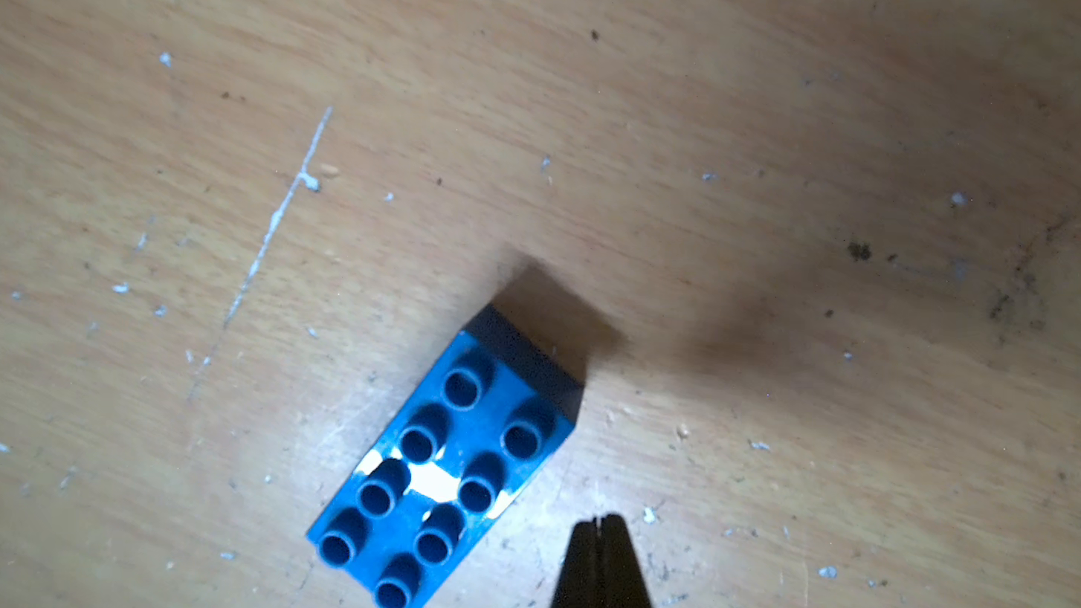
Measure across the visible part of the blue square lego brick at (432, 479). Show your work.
Real span ~ 6.3 cm
Edge pixels: (351, 575), (540, 352)
Span in pixels = sqrt((540 - 351)**2 + (575 - 352)**2) = 292 px
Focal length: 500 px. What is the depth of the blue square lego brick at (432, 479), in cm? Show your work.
Depth = focal length * real span / span in pixels = 500 * 6.3 / 292 = 10.8 cm
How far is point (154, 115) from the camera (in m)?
0.12
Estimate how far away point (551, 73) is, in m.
0.11
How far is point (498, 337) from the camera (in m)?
0.11
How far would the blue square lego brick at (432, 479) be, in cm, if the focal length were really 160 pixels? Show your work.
Depth = focal length * real span / span in pixels = 160 * 6.3 / 292 = 3.5 cm
